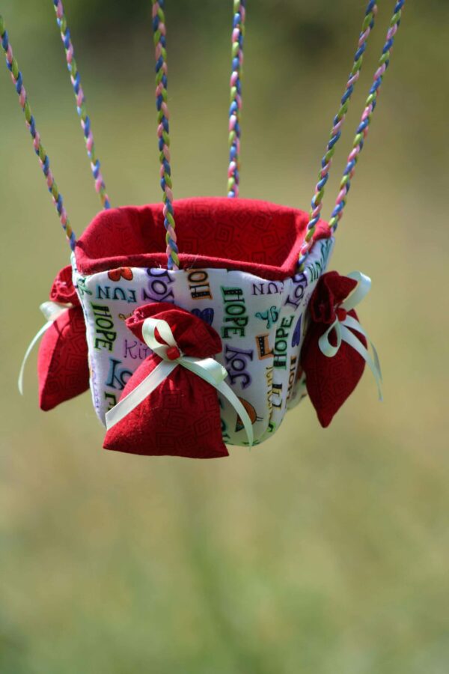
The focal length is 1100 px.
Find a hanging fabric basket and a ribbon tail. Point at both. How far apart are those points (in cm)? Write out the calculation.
Hanging fabric basket: pixel (206, 293), depth ≈ 52.1 cm
Ribbon tail: pixel (221, 386), depth ≈ 52.3 cm
Gap in the image plane ≈ 4.5 cm
Depth gap = 52.3 − 52.1 = 0.2 cm
Straight-line distance = √(gap in the image plane² + depth gap²) = √(4.5² + 0.2²) = 4.5 cm
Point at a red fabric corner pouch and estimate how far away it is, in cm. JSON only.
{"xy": [173, 398], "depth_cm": 51.4}
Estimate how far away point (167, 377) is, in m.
0.52
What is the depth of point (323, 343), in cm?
56.9
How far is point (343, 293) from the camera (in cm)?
57.7
